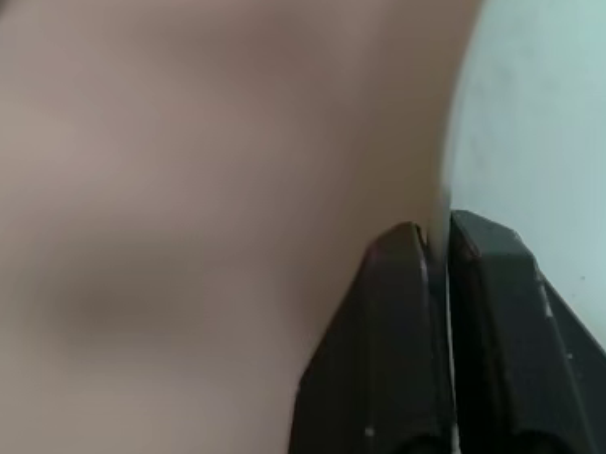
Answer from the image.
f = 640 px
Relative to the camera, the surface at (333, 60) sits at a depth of 0.118m.
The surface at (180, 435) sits 0.097m from the camera.
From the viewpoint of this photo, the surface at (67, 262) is 0.103m away.
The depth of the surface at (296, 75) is 0.117m.
